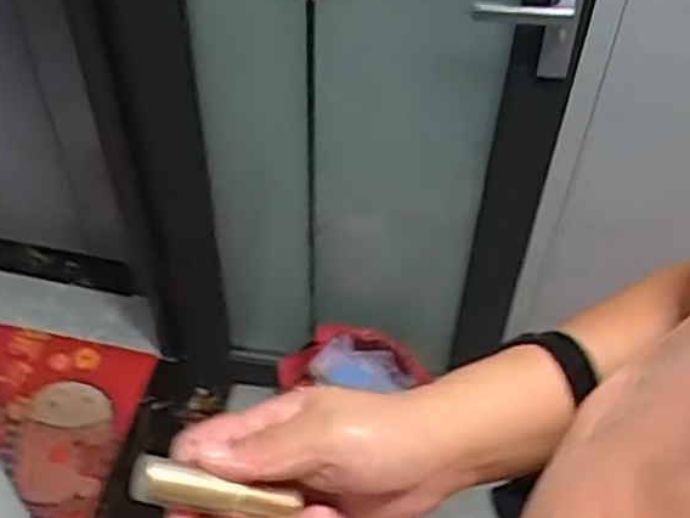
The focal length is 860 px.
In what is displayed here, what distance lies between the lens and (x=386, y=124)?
59.78 inches

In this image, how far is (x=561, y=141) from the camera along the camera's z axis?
134.3cm

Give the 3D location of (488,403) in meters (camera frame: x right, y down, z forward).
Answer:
(0.072, 0.072, 0.431)

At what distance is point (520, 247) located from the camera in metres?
1.526

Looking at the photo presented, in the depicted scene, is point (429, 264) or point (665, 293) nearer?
point (665, 293)

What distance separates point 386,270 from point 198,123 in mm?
606

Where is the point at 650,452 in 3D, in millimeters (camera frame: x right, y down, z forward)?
(114, 72, 319)

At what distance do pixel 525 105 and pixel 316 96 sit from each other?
372 mm

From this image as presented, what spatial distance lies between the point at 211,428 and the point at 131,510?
132.5cm

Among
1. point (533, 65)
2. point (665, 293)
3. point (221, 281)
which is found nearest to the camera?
point (665, 293)

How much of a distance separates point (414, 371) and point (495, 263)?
24.0cm

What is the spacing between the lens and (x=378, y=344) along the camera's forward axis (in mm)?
1565

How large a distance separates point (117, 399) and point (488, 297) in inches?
31.75

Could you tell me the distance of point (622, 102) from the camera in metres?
1.364

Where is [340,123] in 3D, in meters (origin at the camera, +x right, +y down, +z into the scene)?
(-0.007, -0.235, 1.513)

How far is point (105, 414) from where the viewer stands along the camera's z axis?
5.860ft

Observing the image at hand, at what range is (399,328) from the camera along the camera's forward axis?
2012mm

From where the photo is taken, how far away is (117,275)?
207.6 centimetres

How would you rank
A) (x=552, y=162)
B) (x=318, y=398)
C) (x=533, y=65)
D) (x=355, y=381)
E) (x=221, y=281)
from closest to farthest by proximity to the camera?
(x=318, y=398), (x=533, y=65), (x=552, y=162), (x=355, y=381), (x=221, y=281)

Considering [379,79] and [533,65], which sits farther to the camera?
[379,79]

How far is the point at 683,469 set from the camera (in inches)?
11.77

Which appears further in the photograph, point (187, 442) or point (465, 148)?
point (465, 148)

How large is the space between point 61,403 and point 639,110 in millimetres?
1255
